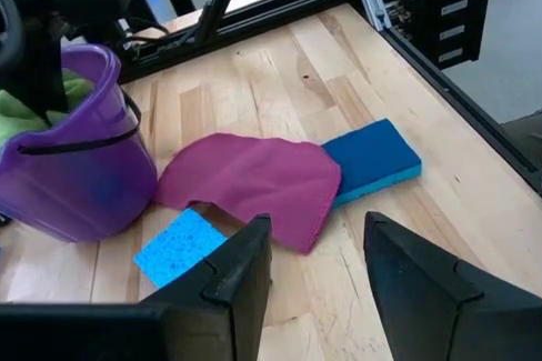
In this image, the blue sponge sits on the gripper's right.
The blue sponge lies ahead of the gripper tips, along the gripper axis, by 0.194 m.
